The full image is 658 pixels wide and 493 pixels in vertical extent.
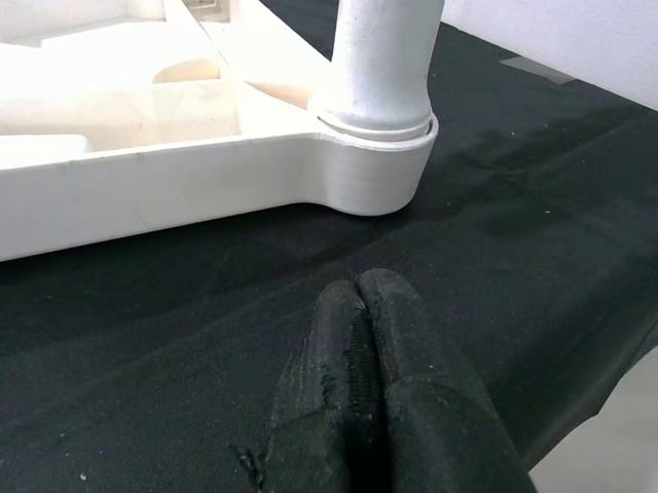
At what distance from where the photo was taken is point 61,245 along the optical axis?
16.3cm

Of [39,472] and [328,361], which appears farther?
[39,472]

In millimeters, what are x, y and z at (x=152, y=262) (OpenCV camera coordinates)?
(-75, 6, 172)

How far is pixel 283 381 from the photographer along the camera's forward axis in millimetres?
80

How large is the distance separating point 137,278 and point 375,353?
0.425 feet

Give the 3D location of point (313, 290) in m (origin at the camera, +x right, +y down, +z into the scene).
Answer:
(-0.009, 0.018, 0.172)

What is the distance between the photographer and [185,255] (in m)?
0.177

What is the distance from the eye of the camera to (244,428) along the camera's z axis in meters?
0.130

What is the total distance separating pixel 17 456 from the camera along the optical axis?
11.8 cm

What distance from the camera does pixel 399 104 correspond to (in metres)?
0.165

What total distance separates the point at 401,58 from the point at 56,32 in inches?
10.26

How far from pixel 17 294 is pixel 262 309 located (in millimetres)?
90

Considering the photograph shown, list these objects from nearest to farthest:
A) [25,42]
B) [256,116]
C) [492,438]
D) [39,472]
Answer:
[492,438], [39,472], [256,116], [25,42]

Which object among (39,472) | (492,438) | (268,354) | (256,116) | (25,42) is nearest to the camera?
(492,438)

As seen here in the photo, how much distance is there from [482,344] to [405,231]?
0.064 m

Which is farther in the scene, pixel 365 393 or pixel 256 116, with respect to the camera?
pixel 256 116

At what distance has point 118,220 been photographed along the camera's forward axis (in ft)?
0.545

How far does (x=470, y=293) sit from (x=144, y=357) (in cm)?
13.0

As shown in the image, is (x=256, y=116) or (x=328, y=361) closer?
(x=328, y=361)

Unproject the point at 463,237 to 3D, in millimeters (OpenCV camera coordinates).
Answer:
(62, -4, 204)

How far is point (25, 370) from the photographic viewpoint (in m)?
0.136

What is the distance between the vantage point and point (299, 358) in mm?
70

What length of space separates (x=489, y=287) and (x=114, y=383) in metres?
0.150
